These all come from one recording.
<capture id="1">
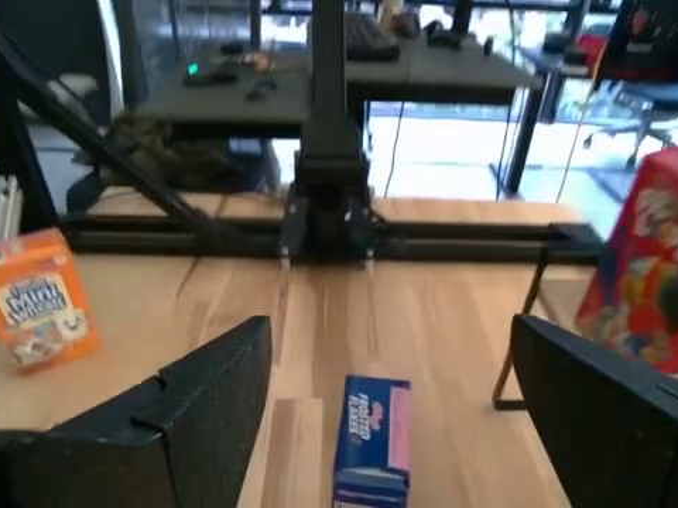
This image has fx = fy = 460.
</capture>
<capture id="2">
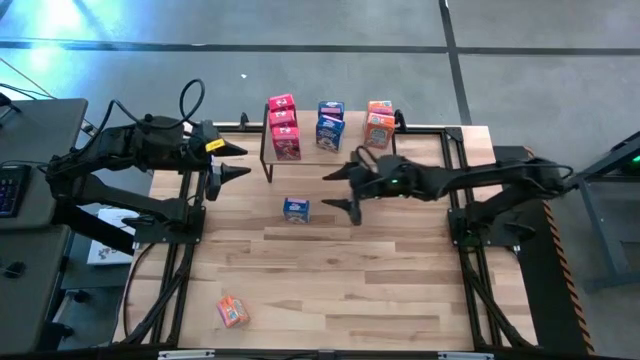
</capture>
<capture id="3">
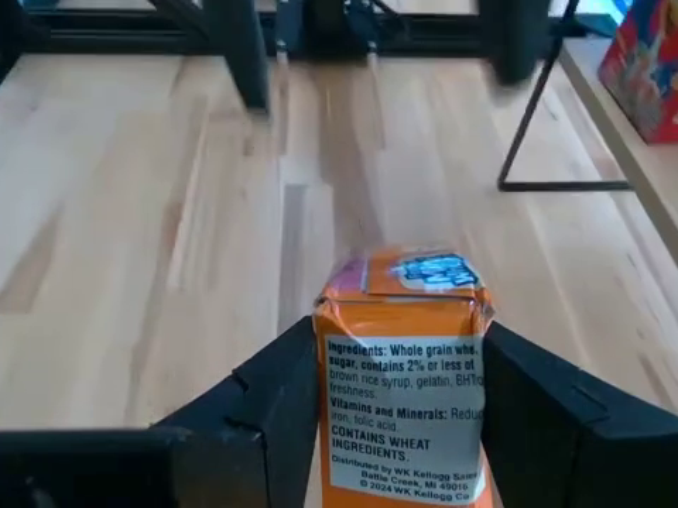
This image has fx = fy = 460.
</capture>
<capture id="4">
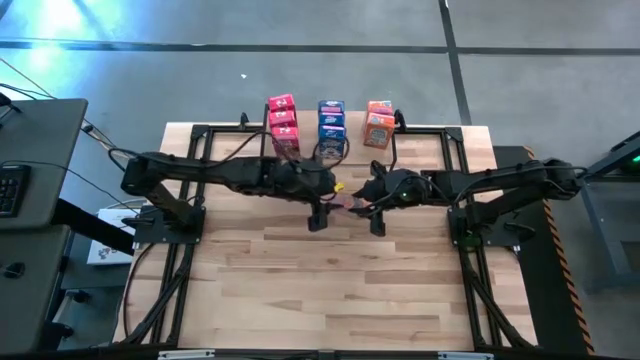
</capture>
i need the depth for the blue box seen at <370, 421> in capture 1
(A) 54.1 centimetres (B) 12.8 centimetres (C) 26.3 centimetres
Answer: (C)
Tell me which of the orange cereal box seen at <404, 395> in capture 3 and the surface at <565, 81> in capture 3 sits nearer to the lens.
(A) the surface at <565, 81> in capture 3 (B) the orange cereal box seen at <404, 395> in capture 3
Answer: (B)
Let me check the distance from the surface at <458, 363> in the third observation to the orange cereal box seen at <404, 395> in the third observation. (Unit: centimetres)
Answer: 1.2 centimetres.
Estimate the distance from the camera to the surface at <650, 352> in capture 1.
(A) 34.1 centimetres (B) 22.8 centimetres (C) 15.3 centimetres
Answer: (B)
